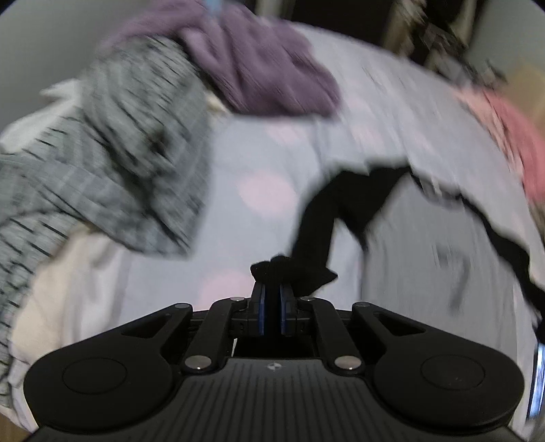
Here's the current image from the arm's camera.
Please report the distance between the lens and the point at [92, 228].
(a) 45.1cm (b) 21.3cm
b
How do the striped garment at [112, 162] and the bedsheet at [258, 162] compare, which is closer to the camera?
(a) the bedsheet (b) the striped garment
b
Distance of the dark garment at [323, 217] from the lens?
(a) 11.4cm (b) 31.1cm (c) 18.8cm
b
